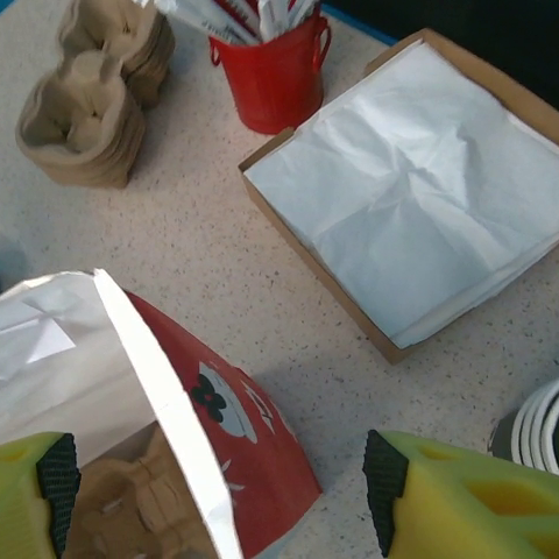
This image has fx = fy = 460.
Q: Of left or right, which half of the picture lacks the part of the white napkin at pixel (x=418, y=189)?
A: left
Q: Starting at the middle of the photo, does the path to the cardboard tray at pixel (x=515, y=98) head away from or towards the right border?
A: towards
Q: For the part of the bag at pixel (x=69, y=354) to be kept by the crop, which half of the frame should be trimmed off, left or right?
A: right
